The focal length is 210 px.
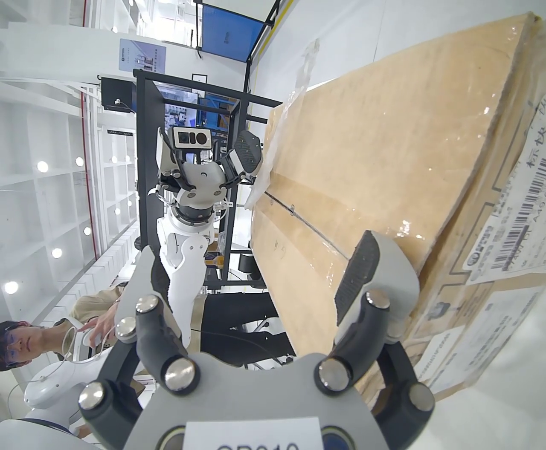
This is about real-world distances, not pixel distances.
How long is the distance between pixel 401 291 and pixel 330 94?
0.493ft

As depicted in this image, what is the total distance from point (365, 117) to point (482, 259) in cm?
9.6

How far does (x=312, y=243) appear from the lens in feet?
0.569

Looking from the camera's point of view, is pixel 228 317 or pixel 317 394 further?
pixel 228 317

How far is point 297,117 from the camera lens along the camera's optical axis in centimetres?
21.5

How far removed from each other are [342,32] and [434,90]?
187.7cm

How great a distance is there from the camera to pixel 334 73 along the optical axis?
142.4 centimetres

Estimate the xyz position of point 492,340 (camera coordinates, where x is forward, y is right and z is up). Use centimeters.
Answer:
(13.6, 16.1, -8.5)

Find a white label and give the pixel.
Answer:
(507,239)

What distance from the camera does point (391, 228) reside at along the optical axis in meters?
0.104

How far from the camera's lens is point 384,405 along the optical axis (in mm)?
61

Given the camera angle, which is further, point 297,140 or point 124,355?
point 297,140

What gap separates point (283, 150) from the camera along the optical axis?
0.249 m

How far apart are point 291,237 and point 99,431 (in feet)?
0.594

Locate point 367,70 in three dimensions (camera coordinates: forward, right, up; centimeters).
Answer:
(12.3, 6.0, 9.5)

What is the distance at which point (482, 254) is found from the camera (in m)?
0.088

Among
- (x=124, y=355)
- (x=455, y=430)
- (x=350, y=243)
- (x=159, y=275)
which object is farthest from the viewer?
(x=455, y=430)

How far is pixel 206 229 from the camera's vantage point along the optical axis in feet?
1.193
